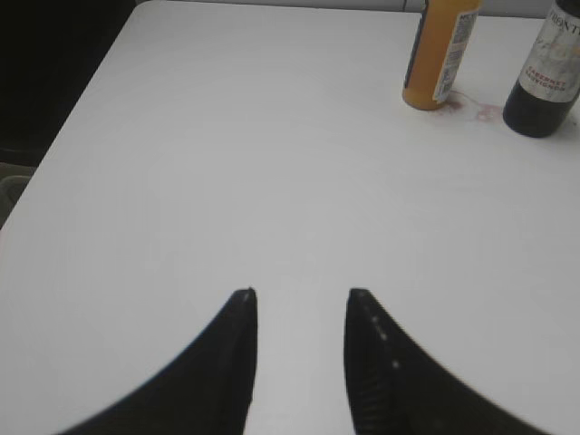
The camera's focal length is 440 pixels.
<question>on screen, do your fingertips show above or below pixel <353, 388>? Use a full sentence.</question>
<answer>In the image, the fingertips are above pixel <353, 388>.</answer>
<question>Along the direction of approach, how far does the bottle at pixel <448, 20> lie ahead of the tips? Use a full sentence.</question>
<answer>To be level with the bottle at pixel <448, 20>, the gripper must still advance 35.5 centimeters.</answer>
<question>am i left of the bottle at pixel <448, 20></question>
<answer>yes</answer>
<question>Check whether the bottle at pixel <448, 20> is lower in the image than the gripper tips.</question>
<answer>No.</answer>
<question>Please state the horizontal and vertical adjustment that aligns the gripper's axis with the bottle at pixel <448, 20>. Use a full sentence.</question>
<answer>Aligning the claw with the bottle at pixel <448, 20> in the gripper frame takes 14.2 centimeters right and 8.7 centimeters up.</answer>
